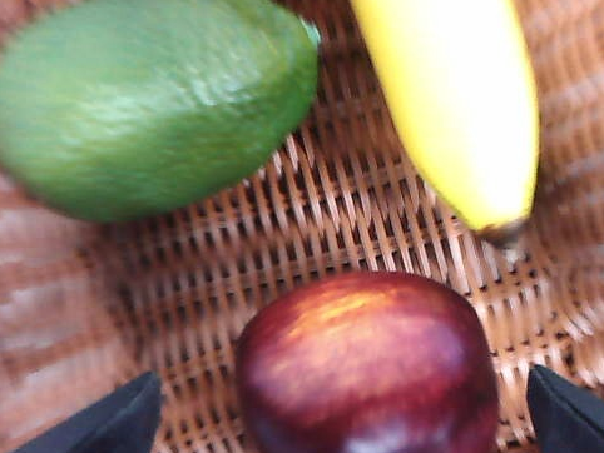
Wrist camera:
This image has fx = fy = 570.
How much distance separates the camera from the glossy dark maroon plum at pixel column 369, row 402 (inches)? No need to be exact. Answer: 5 inches.
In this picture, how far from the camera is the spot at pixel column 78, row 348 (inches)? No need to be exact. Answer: 7 inches.
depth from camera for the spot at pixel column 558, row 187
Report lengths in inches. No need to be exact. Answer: 6 inches.
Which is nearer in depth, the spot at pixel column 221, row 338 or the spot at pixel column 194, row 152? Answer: The spot at pixel column 194, row 152.
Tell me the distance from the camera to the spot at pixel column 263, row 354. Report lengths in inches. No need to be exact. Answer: 5 inches.
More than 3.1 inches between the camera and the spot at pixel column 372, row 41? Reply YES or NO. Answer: YES.
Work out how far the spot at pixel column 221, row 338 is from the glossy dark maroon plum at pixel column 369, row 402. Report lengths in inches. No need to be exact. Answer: 3 inches.
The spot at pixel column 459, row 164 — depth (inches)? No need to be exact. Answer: 5 inches.
